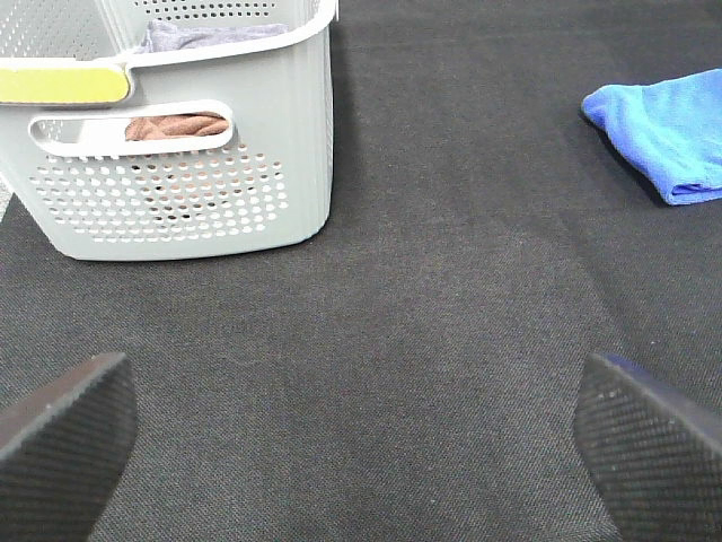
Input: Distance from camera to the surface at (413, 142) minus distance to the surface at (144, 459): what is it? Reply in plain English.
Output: Estimated 19.5 centimeters.
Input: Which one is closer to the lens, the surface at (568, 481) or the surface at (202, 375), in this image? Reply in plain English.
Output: That's the surface at (568, 481).
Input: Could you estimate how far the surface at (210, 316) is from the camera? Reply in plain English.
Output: About 42.2 centimeters from the camera.
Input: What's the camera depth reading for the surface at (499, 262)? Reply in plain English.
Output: Maybe 45.0 centimeters.
